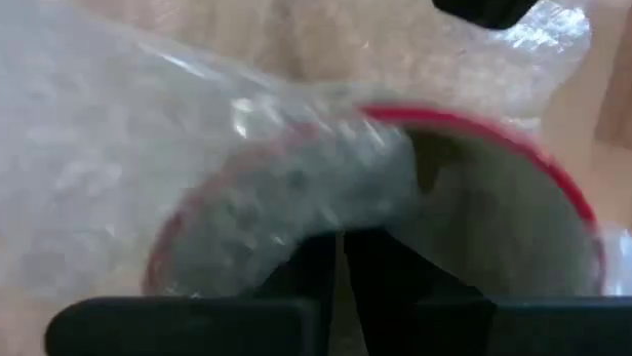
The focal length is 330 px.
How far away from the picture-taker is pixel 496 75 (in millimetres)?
167

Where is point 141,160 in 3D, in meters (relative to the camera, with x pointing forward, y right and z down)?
(0.136, -0.072, -0.007)

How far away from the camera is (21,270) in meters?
0.137

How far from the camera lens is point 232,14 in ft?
0.495

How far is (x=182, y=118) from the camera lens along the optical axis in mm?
138

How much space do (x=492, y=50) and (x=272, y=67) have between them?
11.1cm

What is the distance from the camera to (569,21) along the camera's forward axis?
16.9 cm

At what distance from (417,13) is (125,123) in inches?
5.57

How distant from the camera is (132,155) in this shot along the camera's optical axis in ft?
0.445

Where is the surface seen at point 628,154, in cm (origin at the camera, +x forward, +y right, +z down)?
(17.9, 17.1, -1.3)

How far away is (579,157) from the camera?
6.93 inches

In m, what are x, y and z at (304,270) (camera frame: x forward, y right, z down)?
(0.068, -0.002, 0.019)

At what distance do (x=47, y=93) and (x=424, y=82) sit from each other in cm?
16.3

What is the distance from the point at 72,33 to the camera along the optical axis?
0.435 ft

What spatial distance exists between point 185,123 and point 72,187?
5.1 centimetres

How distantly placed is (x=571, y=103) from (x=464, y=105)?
6.1cm

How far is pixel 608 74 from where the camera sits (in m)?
0.174
